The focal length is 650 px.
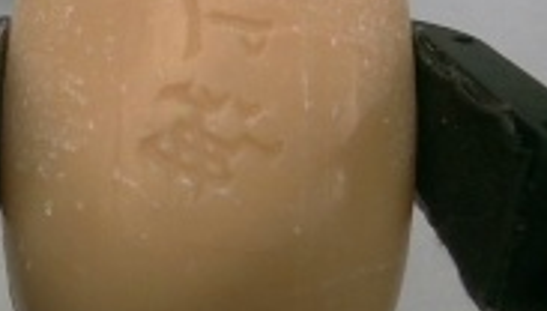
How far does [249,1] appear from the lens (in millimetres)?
75

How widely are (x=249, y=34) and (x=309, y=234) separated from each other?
24mm

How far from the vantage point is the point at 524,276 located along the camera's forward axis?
8.2 cm

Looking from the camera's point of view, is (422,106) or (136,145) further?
(422,106)

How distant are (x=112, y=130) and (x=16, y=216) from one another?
1.8 centimetres

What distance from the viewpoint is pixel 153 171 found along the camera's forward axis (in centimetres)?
7.3

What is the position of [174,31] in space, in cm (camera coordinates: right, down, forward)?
(-1.1, -1.4, 7.3)

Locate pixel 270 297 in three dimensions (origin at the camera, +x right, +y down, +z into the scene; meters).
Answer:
(-0.001, 0.016, 0.076)

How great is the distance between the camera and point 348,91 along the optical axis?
0.261ft

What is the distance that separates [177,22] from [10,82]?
0.082 feet

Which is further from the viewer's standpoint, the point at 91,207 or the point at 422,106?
the point at 422,106

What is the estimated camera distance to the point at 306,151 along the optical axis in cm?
7.6

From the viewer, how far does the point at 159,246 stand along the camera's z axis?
7.3 cm

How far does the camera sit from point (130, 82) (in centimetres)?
7.3

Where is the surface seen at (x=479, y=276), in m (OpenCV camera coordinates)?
(0.024, 0.014, 0.086)

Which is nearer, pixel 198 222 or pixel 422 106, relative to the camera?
pixel 198 222

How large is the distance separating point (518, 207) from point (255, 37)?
0.113 feet

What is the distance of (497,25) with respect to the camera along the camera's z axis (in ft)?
0.719

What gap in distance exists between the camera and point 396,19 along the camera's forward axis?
88mm
